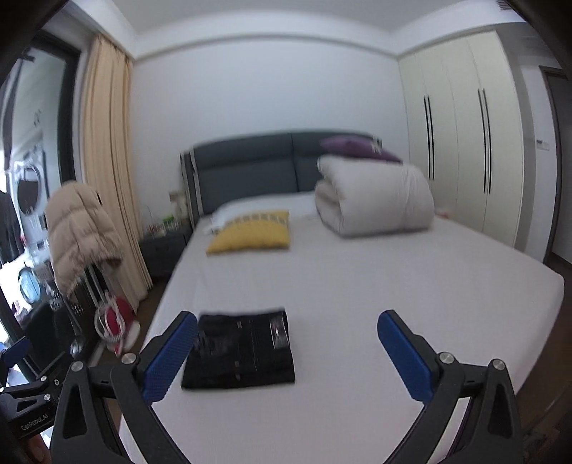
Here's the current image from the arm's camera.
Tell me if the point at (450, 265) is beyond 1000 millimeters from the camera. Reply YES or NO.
NO
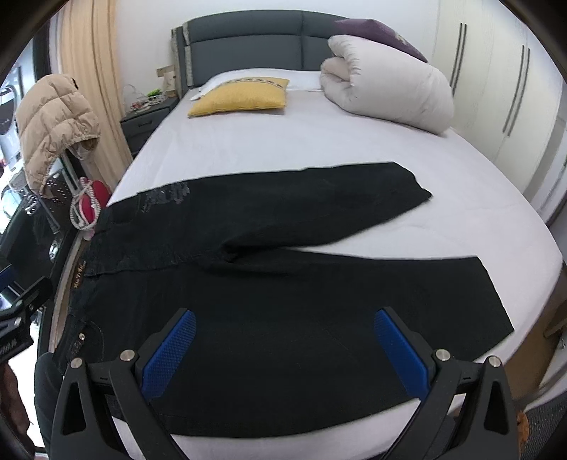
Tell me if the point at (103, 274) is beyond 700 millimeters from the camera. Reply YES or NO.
NO
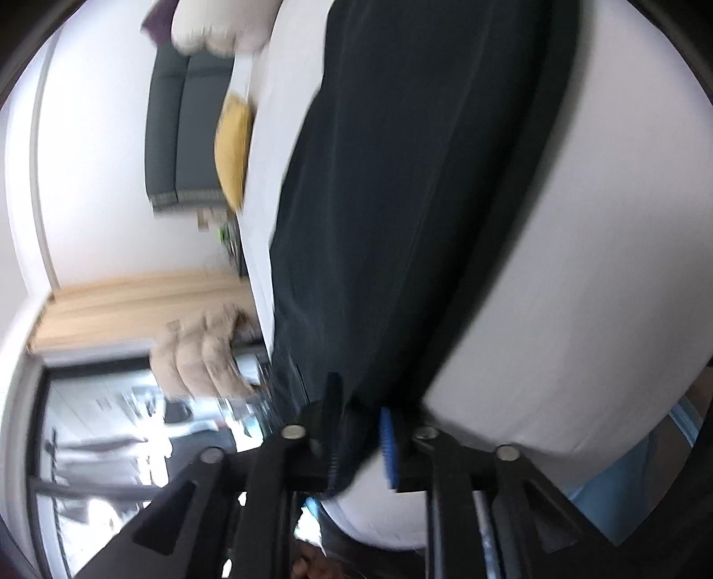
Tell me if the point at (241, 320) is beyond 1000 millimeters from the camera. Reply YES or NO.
YES
